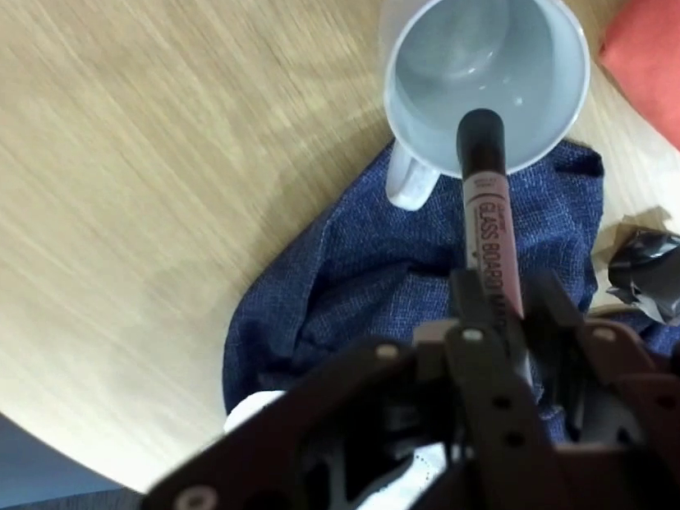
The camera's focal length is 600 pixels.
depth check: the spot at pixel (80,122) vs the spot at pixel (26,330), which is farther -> The spot at pixel (26,330), it's more distant.
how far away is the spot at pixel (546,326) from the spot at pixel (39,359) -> 18.8 in
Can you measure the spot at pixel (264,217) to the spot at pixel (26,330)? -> Just about 8.6 in.
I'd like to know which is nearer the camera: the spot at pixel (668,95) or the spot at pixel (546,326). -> The spot at pixel (546,326) is closest.
